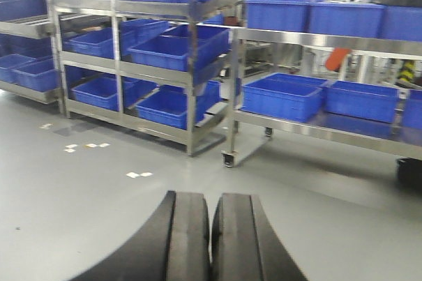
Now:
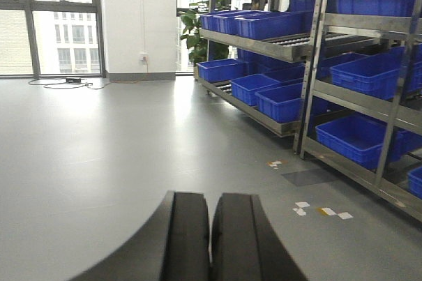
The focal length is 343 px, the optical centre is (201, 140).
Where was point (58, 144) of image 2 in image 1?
out of view
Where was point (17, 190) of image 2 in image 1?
out of view
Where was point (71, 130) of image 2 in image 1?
out of view
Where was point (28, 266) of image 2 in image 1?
out of view
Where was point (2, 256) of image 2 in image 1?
out of view
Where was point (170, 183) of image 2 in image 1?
[61, 181]
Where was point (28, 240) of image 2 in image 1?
out of view
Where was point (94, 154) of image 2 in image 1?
out of view
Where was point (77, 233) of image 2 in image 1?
out of view
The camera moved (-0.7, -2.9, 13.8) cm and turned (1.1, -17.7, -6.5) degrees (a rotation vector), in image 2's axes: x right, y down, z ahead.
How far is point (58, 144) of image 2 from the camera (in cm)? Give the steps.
In image 1: out of view, so can't triangulate
Depth by eye ≈ 254.2 cm
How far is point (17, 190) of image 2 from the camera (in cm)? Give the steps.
In image 1: out of view, so can't triangulate
Depth by eye ≈ 192.2 cm
